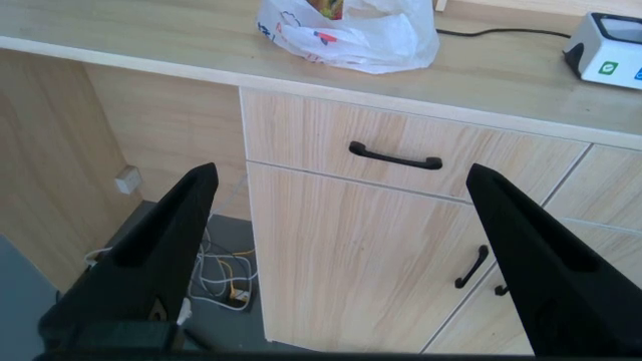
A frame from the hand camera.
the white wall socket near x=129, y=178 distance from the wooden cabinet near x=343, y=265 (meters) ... 1.01
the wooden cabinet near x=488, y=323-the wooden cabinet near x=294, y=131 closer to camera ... wooden cabinet near x=294, y=131
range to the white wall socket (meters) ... 1.28
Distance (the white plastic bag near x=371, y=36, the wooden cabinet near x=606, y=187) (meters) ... 0.37
